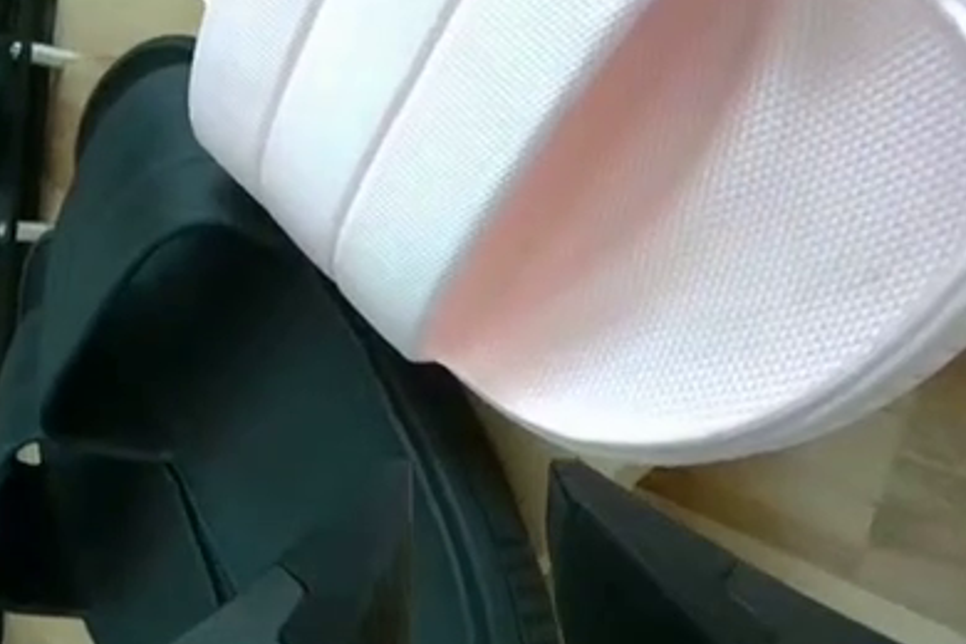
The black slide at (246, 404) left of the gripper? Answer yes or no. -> Yes.
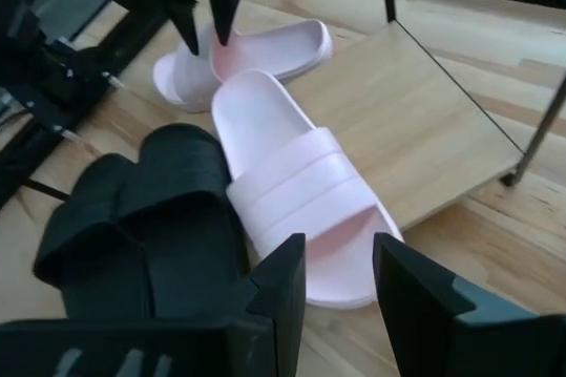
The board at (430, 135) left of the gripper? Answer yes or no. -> No.
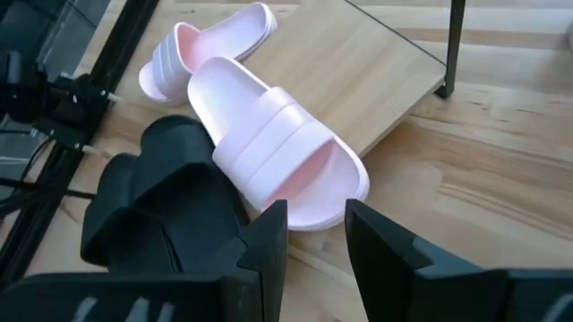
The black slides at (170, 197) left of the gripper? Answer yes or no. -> Yes.
